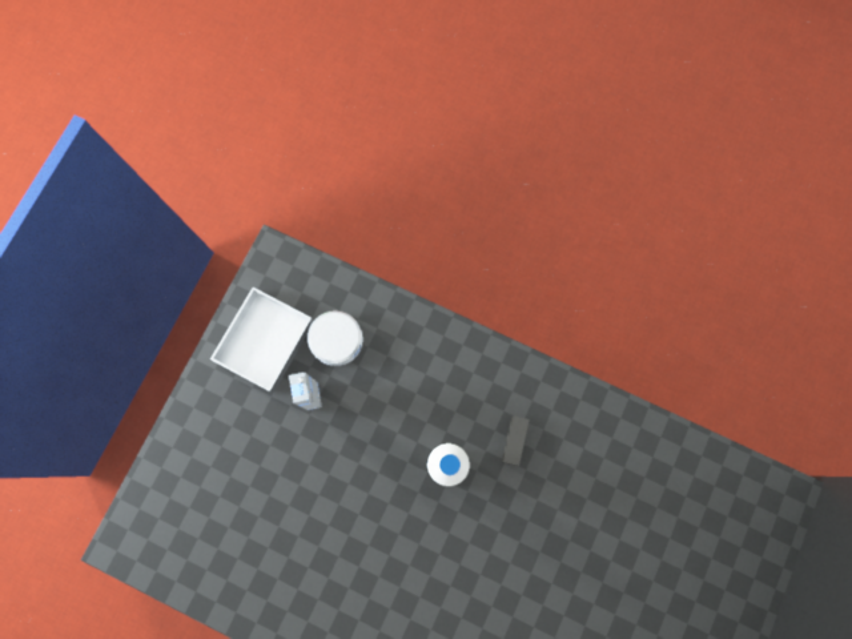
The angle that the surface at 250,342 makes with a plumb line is 90°.
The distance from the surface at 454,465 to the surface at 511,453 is 15.2 cm.
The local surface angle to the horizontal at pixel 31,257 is 90°.
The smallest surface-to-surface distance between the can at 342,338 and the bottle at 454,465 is 19.6 cm.
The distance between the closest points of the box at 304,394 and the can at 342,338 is 3.3 cm.
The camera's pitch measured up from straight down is 12°.
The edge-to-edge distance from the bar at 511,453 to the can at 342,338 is 26.7 cm.
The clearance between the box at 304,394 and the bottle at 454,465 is 19.0 cm.
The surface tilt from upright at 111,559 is 90°.
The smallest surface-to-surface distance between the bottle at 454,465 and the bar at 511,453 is 5.7 cm.
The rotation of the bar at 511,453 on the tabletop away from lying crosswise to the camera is 76°.
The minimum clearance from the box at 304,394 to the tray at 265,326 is 3.7 cm.
